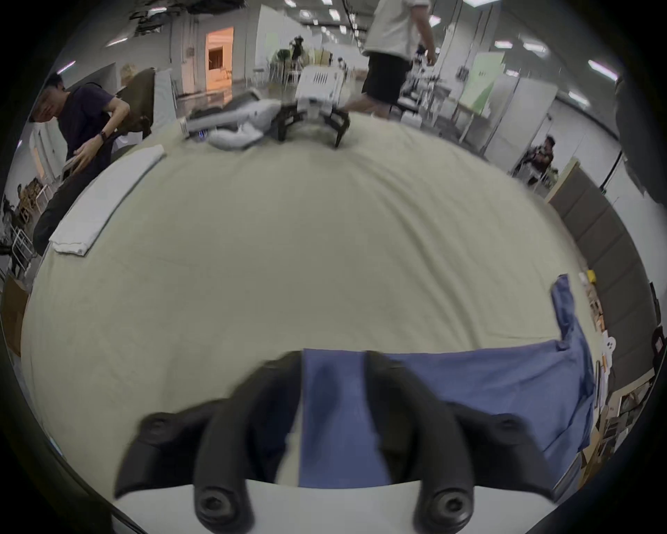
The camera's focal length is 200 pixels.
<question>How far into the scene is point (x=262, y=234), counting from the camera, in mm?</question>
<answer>209</answer>
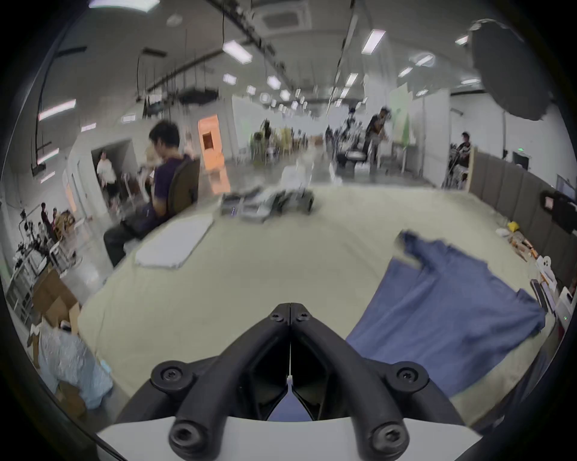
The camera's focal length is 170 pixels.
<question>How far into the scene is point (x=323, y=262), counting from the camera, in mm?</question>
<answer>412</answer>
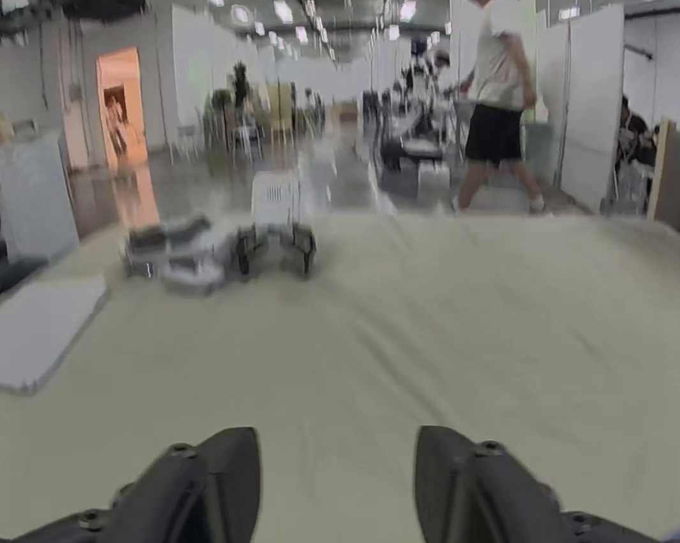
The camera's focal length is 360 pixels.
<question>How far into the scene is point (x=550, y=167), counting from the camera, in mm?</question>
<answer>3311</answer>
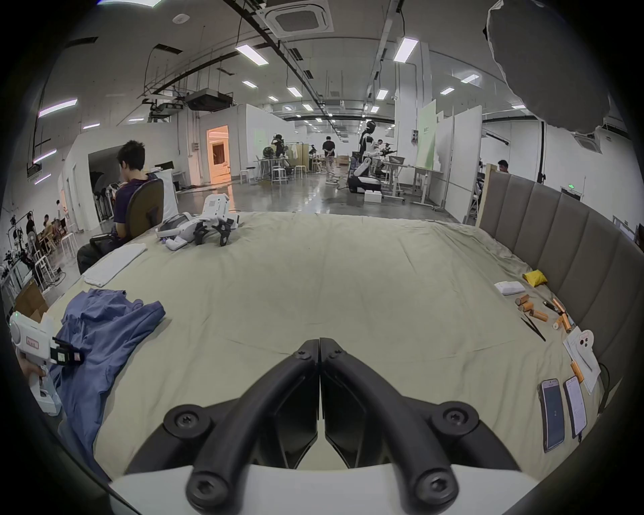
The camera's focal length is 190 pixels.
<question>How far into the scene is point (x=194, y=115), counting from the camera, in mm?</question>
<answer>4580</answer>
